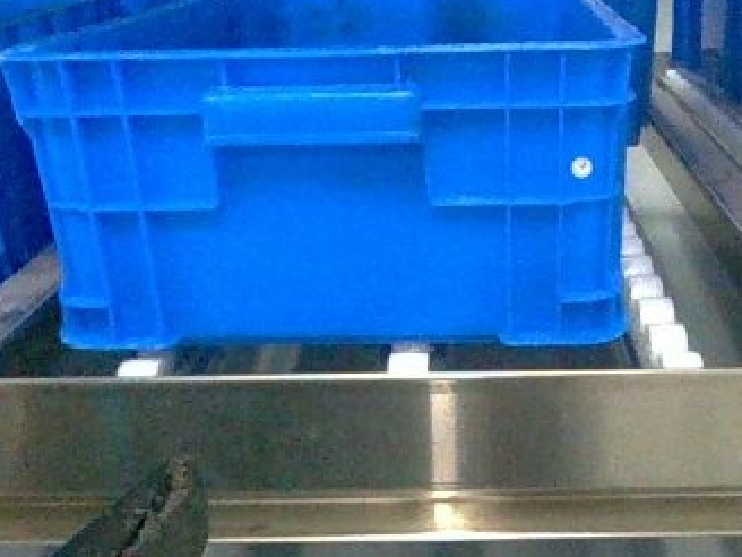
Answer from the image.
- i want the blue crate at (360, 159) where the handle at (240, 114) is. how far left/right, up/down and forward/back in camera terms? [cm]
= left: 5.4; up: 1.9; back: 2.1
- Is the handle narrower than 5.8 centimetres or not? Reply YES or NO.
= YES.
